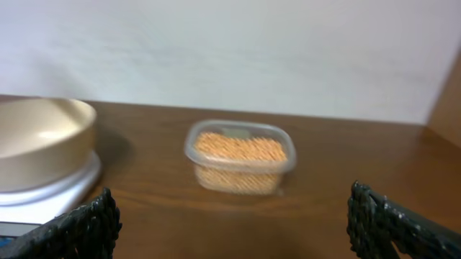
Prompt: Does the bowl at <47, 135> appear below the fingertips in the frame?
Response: No.

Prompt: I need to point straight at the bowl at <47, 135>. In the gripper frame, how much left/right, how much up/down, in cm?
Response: Left: 28.8 centimeters and down: 9.1 centimeters.

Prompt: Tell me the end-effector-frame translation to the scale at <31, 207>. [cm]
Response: Left: 23.9 centimeters, down: 13.2 centimeters and forward: 14.1 centimeters.

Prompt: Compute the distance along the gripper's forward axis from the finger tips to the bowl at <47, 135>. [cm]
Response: Approximately 25.4 centimeters.

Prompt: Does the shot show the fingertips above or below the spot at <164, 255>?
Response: Above.

